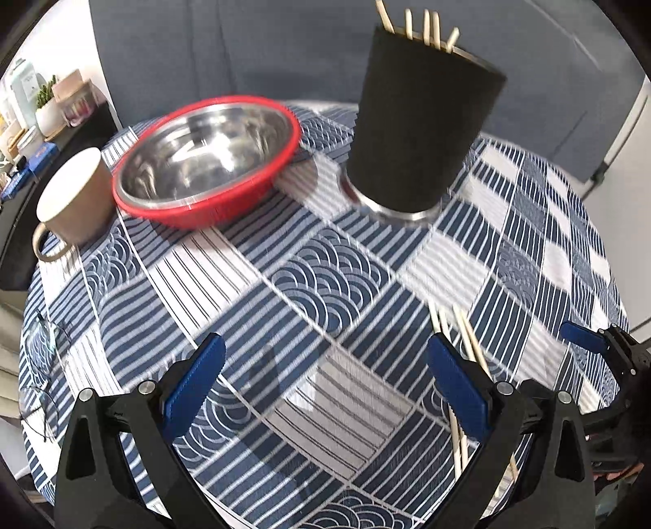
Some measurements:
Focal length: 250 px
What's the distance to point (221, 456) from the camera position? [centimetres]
12 cm
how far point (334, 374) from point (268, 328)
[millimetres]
57 mm
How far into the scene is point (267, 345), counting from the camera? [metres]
0.17 m
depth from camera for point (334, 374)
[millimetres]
160 mm
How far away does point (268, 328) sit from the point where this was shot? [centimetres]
17 cm
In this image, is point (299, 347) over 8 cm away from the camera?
yes
